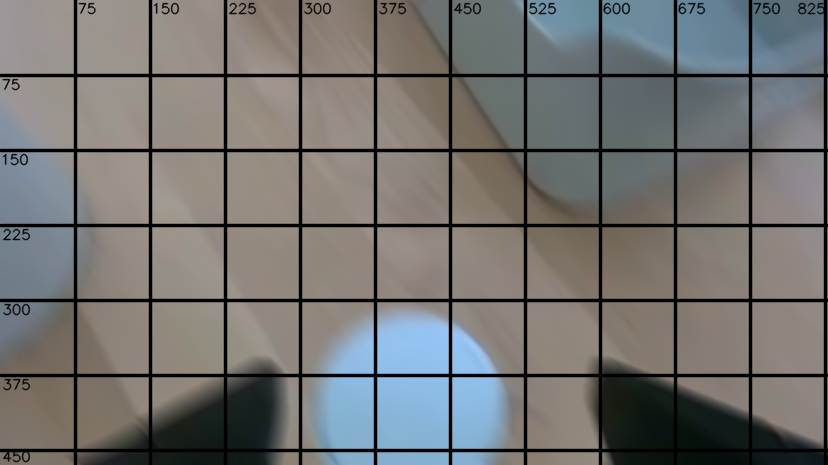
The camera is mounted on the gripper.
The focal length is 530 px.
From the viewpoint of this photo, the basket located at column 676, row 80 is 12.6 centimetres away.
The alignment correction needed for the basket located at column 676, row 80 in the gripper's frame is 6.0 centimetres right and 5.9 centimetres up.
